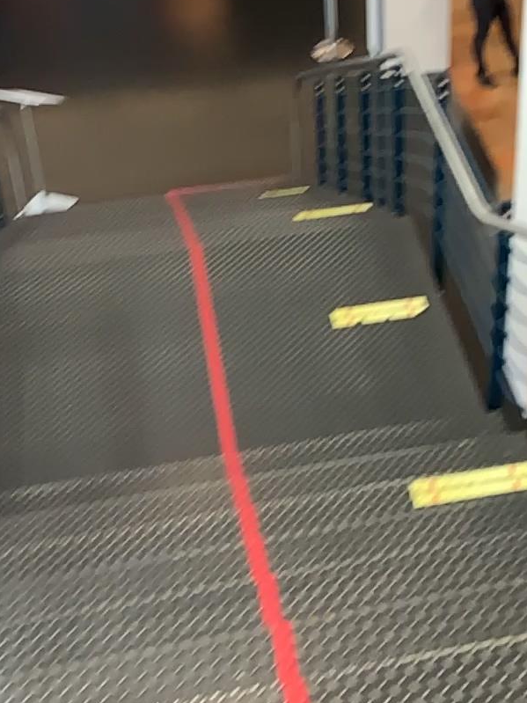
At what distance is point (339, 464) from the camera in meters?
4.94

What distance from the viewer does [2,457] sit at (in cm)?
514

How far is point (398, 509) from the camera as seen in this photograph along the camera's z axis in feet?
14.1

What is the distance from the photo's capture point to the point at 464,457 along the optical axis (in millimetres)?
4790

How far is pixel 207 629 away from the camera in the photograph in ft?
11.9

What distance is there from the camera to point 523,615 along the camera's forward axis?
3.41 meters

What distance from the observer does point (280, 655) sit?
8.43ft
